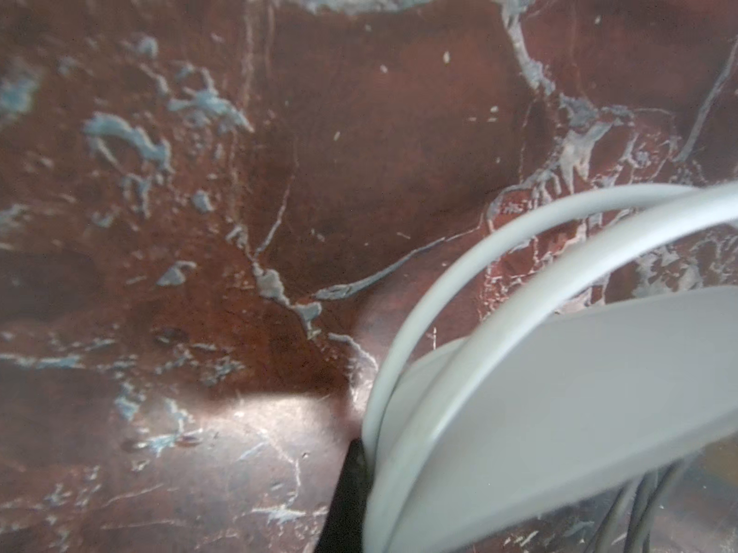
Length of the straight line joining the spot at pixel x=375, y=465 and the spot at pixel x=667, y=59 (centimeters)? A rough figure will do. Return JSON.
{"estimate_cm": 17}
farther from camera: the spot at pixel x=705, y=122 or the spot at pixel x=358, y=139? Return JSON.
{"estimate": "spot at pixel x=705, y=122"}
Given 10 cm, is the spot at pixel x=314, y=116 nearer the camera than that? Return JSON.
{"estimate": true}
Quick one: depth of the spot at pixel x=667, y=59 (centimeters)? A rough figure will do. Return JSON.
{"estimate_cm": 11}
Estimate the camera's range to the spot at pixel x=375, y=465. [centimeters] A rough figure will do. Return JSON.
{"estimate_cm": 8}
